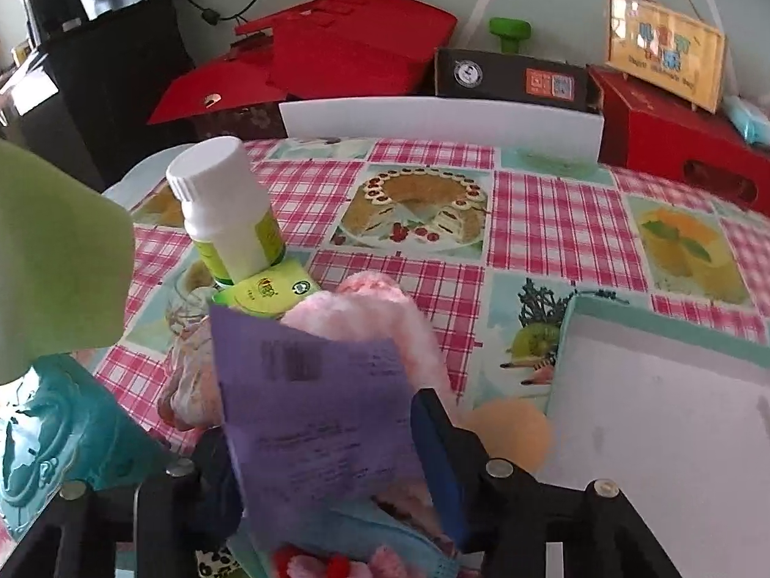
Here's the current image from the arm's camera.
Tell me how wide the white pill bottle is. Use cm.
6
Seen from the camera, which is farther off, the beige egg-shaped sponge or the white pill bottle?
white pill bottle
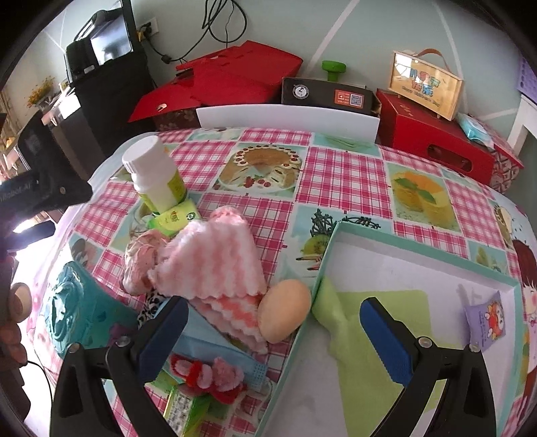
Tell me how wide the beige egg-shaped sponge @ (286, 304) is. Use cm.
5
